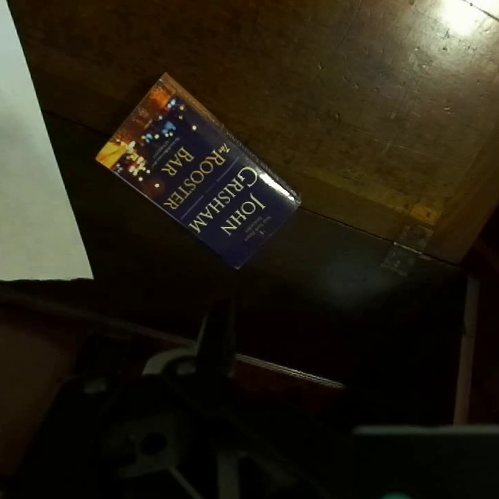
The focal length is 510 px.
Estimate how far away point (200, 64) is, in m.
0.504
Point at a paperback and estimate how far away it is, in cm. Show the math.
Location: (199, 172)
Edge pixels: (129, 114), (272, 235)
Span in the image = sqrt((272 - 129)^2 + (235 - 114)^2) = 187 px
Actual span ≈ 19.3 cm
Depth = focal length * actual span / span in the image = 510 * 19.3 / 187 = 52.6 cm
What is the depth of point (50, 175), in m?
0.539
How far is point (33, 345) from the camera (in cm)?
59.2
